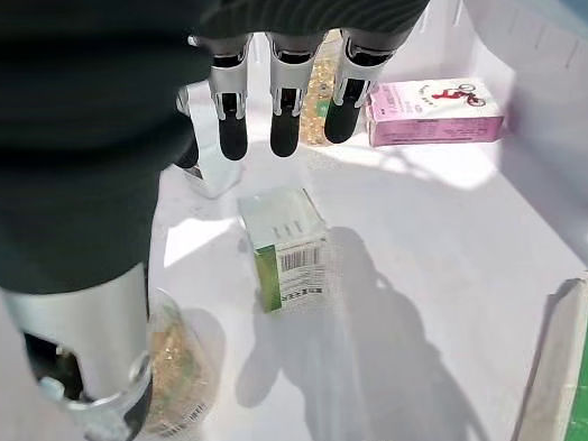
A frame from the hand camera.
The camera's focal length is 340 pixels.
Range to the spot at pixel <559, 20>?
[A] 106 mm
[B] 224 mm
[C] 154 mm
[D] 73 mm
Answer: [B]
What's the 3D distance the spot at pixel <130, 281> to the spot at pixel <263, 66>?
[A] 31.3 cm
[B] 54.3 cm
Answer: [A]
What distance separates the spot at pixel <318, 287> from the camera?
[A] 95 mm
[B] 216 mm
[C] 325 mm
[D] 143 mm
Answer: [B]
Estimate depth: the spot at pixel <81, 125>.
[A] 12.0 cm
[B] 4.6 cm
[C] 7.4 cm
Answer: [B]
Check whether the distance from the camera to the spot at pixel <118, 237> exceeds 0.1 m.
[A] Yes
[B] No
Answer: [B]
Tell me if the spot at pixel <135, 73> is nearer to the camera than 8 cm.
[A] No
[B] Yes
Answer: [B]
